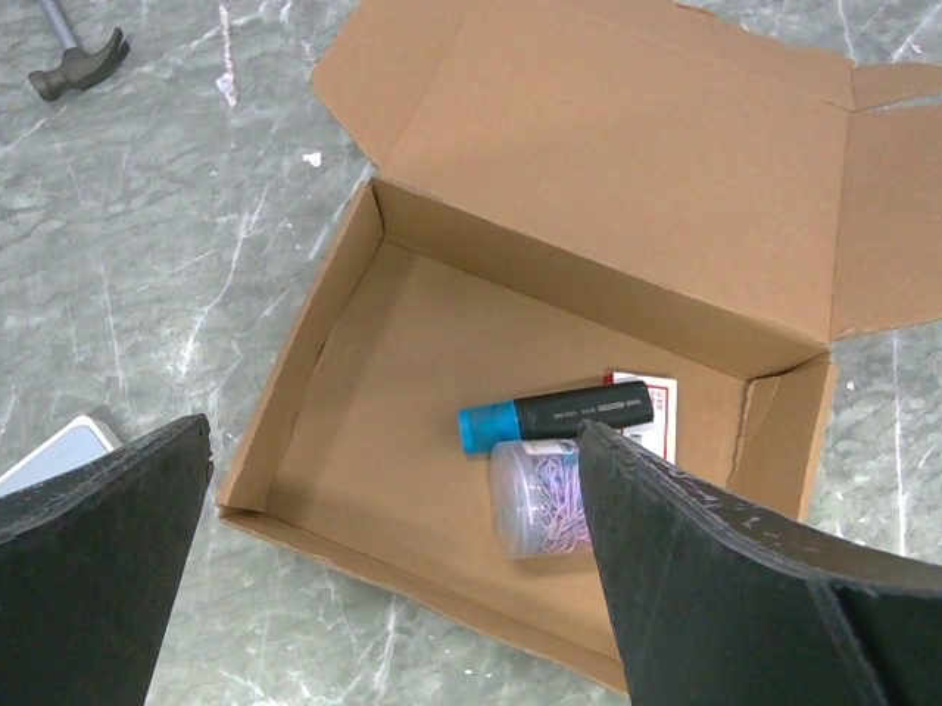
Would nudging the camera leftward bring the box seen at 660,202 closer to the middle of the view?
no
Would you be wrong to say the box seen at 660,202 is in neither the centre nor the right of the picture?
yes
